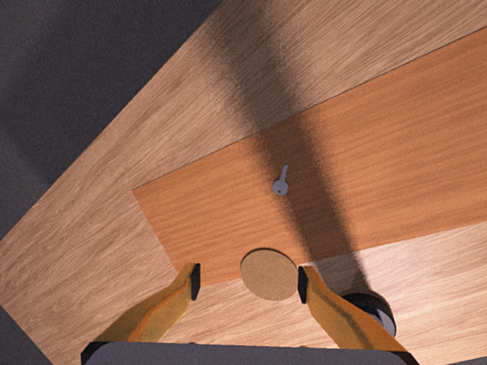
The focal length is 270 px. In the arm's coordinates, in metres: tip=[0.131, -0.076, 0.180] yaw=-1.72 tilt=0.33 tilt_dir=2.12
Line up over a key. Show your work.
Key: at (281, 182)
Spot straight below the gripper: (294, 168)
Offset right in the picture: about -0.016 m
Offset up in the picture: about -0.022 m
Picture right, in the arm's axes = (cos(yaw), sin(yaw)) = (cos(-1.72), sin(-1.72)) = (-0.149, -0.989)
Picture up, in the arm's axes = (-sin(yaw), cos(yaw)) = (0.989, -0.149)
Move = offset right * picture right + offset up * picture up = -0.016 * (-0.149, -0.989) + (-0.022) * (0.989, -0.149) = (-0.019, 0.019) m
New position = tip + move = (0.131, -0.076) + (-0.019, 0.019) = (0.112, -0.057) m
Length of the move = sqrt((-0.019)^2 + 0.019^2) = 0.027 m
Lined up before moving (within 0.02 m)? 0.027 >= 0.02, so no
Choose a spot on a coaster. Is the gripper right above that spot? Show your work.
Coaster: at (269, 274)
Spot straight below the gripper: (294, 168)
Offset right in the picture: about -0.027 m
Offset up in the picture: about -0.181 m
Picture right, in the arm's axes = (cos(yaw), sin(yaw)) = (cos(-1.72), sin(-1.72)) = (-0.149, -0.989)
Picture up, in the arm's axes = (-sin(yaw), cos(yaw)) = (0.989, -0.149)
Move = offset right * picture right + offset up * picture up = -0.027 * (-0.149, -0.989) + (-0.181) * (0.989, -0.149) = (-0.175, 0.054) m
New position = tip + move = (0.131, -0.076) + (-0.175, 0.054) = (-0.044, -0.022) m
Length of the move = sqrt((-0.175)^2 + 0.054^2) = 0.183 m
Lined up (within 0.02 m)? 0.183 >= 0.02, so no
